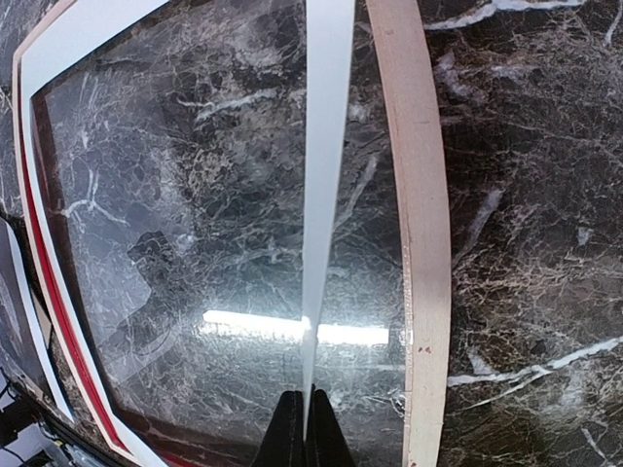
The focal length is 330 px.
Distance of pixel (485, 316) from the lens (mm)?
130
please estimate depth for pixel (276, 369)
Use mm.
180
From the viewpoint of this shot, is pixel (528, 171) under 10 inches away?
Yes.
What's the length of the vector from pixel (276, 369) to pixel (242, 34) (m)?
0.18
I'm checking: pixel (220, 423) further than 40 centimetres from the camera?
No.
